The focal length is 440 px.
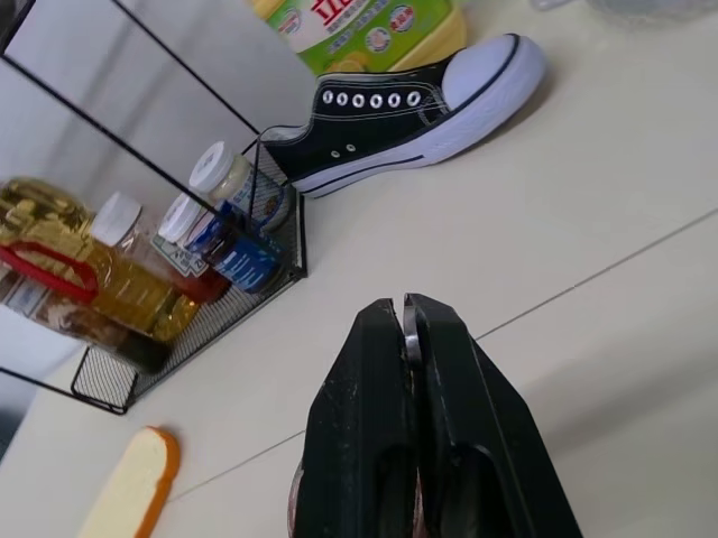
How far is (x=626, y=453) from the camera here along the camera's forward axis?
16.4cm

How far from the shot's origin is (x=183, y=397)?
42.6 centimetres

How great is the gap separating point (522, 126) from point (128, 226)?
0.36 meters

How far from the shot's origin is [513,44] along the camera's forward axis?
0.29 m

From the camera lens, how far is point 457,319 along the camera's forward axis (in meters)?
0.08

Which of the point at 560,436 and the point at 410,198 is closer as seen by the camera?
the point at 560,436

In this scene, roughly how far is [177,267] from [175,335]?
9.7 centimetres

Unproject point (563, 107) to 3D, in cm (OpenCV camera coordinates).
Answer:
(14.0, -10.8, 29.2)

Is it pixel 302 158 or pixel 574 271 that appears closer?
pixel 574 271

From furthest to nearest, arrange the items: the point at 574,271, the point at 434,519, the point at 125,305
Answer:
1. the point at 125,305
2. the point at 574,271
3. the point at 434,519

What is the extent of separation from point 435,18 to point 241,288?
299 millimetres

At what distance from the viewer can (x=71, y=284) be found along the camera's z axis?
1.476ft

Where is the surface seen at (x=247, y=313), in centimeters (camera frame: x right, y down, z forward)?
(-9.9, 4.1, 42.0)

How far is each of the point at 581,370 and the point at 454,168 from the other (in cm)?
18.8

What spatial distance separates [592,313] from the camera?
0.20 meters

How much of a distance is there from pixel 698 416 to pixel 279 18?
1.320 feet

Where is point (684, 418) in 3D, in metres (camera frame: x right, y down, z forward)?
(0.119, 0.053, 0.158)

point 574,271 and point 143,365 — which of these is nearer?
point 574,271

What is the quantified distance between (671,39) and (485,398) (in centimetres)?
30.6

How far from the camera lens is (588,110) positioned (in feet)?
0.91

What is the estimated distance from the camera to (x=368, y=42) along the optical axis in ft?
1.30

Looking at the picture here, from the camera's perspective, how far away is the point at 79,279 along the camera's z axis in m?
0.46

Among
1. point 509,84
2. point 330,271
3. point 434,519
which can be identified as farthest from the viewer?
point 330,271
